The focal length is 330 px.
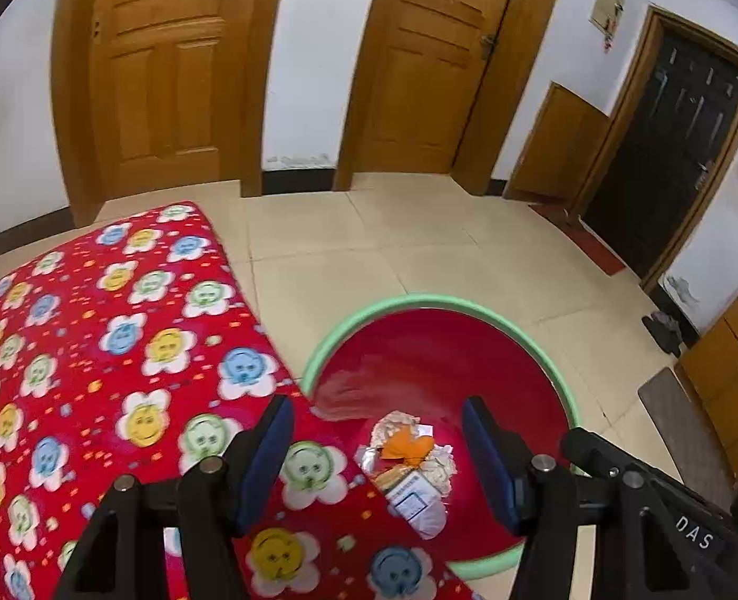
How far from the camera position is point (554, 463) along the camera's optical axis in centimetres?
6.8

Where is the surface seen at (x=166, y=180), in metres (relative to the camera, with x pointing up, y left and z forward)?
(0.609, 1.019, 1.318)

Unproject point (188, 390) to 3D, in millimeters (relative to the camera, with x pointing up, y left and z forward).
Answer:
(-53, 109, 168)

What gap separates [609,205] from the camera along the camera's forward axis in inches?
74.43

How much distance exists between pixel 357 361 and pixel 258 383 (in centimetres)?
14.0

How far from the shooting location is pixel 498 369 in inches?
12.50

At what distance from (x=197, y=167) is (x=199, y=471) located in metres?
1.67

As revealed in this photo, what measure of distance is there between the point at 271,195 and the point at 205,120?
51.6cm

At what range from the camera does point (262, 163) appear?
1.31m

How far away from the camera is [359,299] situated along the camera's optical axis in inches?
42.00

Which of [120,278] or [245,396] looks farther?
[120,278]

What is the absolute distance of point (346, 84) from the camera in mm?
1163

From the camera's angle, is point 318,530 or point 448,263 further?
point 448,263

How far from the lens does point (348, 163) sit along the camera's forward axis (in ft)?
4.84

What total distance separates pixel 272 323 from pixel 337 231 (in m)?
0.55

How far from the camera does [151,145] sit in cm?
116.4

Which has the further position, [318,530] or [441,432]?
[441,432]

